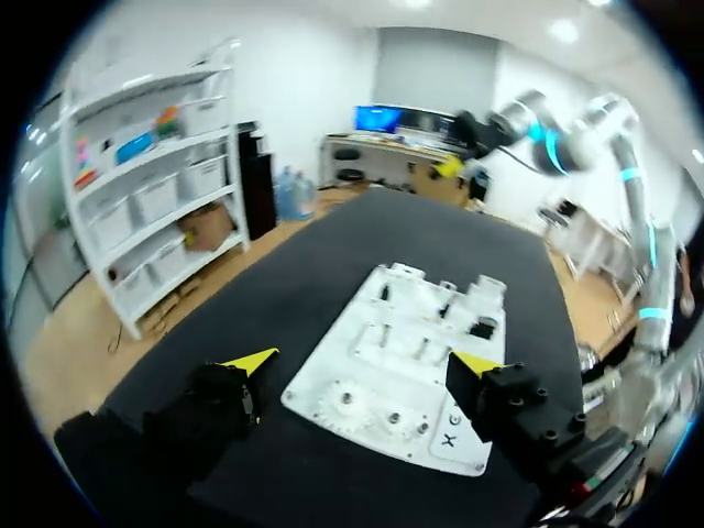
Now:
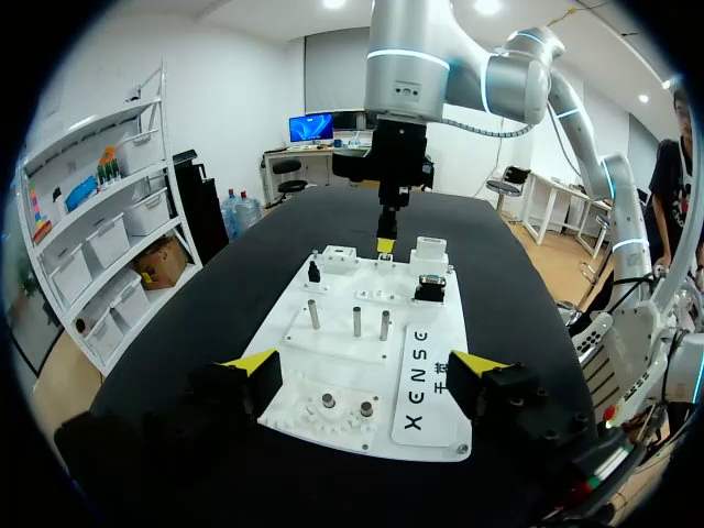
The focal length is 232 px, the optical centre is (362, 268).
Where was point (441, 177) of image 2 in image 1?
[496, 194]
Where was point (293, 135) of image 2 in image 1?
[357, 123]
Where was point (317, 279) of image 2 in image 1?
[386, 298]
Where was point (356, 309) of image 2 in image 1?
[425, 340]
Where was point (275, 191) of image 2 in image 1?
[331, 175]
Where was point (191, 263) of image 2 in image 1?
[236, 231]
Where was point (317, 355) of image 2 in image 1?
[381, 372]
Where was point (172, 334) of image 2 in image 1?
[232, 322]
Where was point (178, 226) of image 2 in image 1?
[230, 194]
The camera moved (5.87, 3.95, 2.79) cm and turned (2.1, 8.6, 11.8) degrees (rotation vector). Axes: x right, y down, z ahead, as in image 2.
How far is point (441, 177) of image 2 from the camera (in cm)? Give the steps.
Match in image 1: (496, 194)
Lens distortion: too large to triangulate
Estimated depth ≈ 281.1 cm
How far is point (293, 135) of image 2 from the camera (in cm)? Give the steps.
Match in image 1: (357, 123)
Lens distortion: too large to triangulate
Estimated depth ≈ 268.9 cm
